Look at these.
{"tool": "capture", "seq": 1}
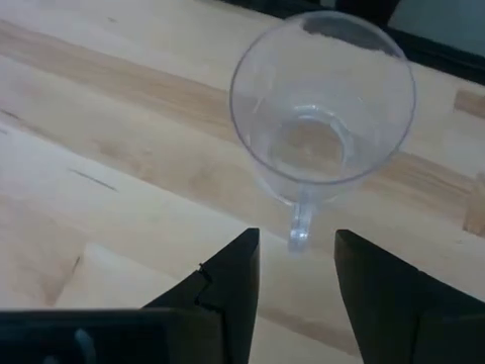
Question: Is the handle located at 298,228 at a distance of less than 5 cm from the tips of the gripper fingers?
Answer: no

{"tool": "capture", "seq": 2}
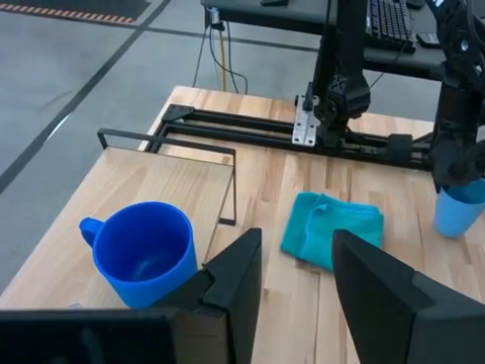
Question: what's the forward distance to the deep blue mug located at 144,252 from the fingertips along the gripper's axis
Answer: roughly 20.7 cm

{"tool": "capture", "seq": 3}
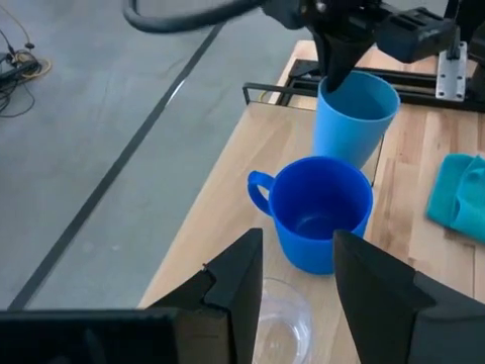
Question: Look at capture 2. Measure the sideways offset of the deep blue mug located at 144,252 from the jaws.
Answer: 14.3 cm to the left

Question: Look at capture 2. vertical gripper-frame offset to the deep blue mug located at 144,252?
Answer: 13.1 cm down

